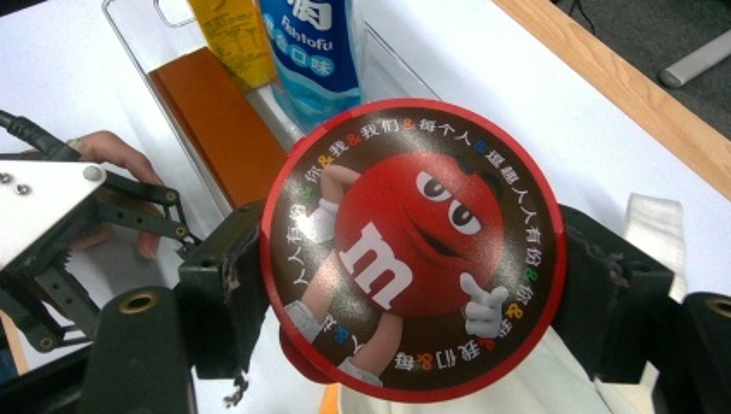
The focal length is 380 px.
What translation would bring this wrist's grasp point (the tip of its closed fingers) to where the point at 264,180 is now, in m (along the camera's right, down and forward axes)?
(-0.072, -0.023, 0.125)

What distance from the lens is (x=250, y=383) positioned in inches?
9.70

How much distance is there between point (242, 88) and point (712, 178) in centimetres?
42.8

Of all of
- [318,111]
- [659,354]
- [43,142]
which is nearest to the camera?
[659,354]

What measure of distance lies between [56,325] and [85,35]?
1.007 ft

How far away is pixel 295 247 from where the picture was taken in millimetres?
81

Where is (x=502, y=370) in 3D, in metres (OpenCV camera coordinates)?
(0.028, 0.033, 0.075)

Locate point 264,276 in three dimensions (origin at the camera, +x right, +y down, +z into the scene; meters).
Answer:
(-0.022, 0.015, 0.081)

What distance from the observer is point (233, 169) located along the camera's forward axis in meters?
0.240

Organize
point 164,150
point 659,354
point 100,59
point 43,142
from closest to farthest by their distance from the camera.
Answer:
point 659,354 < point 43,142 < point 164,150 < point 100,59

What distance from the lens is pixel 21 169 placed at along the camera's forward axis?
150 millimetres

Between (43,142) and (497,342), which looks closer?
(497,342)

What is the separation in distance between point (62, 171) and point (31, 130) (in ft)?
0.105

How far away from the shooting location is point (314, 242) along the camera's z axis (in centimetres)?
8.1

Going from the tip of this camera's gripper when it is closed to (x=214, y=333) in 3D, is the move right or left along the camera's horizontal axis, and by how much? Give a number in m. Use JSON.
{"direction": "left", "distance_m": 0.036}

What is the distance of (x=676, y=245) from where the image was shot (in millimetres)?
165

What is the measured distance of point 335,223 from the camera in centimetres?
8.1

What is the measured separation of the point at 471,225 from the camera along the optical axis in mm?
80

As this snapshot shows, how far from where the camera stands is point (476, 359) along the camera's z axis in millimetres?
75

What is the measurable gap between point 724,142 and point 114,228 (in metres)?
0.542

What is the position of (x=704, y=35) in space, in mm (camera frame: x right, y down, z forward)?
(1136, -572, 1250)

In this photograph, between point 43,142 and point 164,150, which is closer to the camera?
point 43,142

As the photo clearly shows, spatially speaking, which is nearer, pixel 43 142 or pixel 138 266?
pixel 43 142

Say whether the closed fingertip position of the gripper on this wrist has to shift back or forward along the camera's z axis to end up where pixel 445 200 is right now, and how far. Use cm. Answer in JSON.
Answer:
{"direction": "back", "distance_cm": 3.1}

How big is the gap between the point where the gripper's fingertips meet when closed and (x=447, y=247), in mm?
34

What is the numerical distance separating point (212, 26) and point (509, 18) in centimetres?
29.3

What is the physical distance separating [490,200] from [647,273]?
0.099ft
